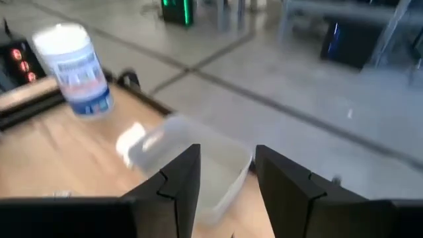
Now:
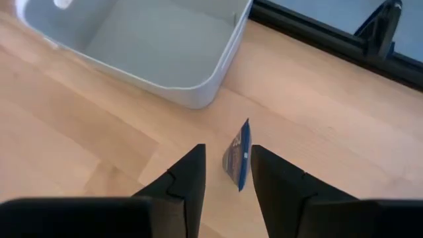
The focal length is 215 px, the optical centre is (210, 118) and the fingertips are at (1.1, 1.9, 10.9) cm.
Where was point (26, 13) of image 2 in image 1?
[130, 153]
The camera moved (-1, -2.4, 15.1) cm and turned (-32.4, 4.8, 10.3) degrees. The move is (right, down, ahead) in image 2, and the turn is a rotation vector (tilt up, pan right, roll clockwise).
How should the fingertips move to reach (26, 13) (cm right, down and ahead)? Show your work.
Same point in image 1: (130, 153)
Lens distortion: small
With the camera's turn undone = (130, 153) rotated by (32.4, -4.8, -10.3) degrees = (100, 43)
Parallax in x = 100 - 26 = 74 px
Pixels from centre = 100 - 210 = -110 px
Depth = (focal length × move right - pixels from centre × move ahead) / parallax = (215 × (-1) - (-110) × 15.1) / 74 = (-215 - (-1661)) / 74 = 1446 / 74 = 19.5 cm
Right of the camera = (x - centre x) × depth / focal length = (26 - 210) × 19.5 / 215 = -16.7 cm
Down from the camera = (y - centre y) × depth / focal length = (13 - 118) × 19.5 / 215 = -9.5 cm
From the fingertips = (right, down, depth) - fingertips = (-16.7, -9.5, 19.5) - (1.1, 1.9, 10.9) = (-17.8, -11.4, 8.6) cm
Between the fingers? no
